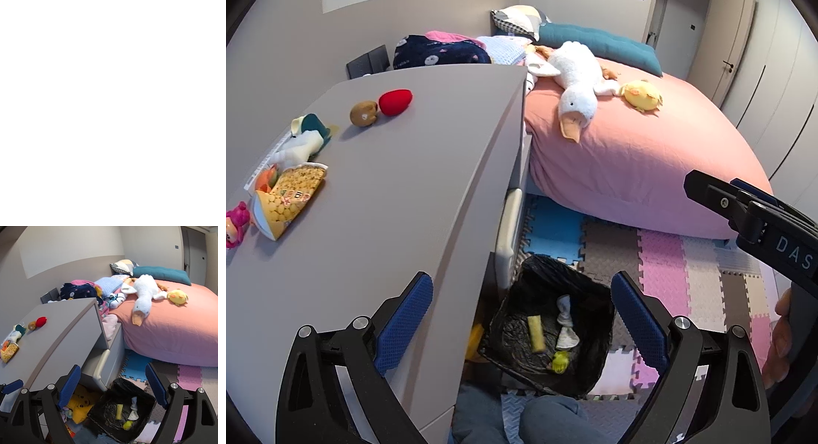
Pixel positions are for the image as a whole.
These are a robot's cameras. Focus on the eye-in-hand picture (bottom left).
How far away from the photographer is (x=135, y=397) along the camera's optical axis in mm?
649

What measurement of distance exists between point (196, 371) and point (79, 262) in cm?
165.2

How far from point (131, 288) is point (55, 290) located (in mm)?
711

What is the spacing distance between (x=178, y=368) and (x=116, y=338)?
0.695 metres

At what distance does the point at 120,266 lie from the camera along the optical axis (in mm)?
1492

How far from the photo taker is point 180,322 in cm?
63.0

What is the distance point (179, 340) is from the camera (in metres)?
0.655

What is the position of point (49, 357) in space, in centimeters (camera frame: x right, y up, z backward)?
(-15.3, -5.6, -22.9)

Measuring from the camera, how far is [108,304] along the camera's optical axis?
0.812 m

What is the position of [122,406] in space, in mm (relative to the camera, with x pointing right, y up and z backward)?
(102, -555, -661)

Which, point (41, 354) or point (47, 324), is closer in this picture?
point (41, 354)

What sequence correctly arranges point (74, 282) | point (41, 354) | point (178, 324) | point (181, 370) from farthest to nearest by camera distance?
point (181, 370) → point (74, 282) → point (178, 324) → point (41, 354)

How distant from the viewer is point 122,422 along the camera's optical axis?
0.557m

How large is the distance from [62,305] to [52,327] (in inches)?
6.37

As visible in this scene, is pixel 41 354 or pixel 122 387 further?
pixel 122 387

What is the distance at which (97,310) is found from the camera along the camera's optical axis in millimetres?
431

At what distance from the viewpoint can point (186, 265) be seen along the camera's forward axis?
2.319 m
